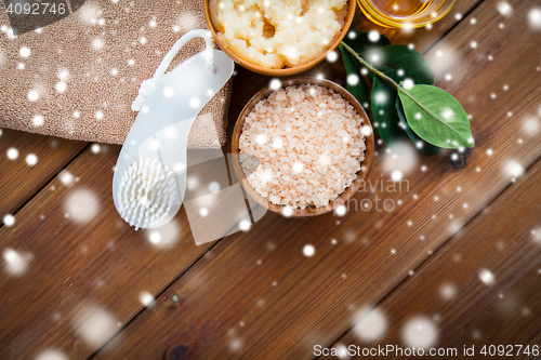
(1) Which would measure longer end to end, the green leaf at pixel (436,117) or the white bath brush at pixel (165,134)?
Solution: The white bath brush.
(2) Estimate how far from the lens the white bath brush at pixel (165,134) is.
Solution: 0.311 m.
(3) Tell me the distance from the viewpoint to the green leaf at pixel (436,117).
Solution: 0.290 m.
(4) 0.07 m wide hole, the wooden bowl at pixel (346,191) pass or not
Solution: Nope.
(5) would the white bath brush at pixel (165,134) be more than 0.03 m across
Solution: Yep.
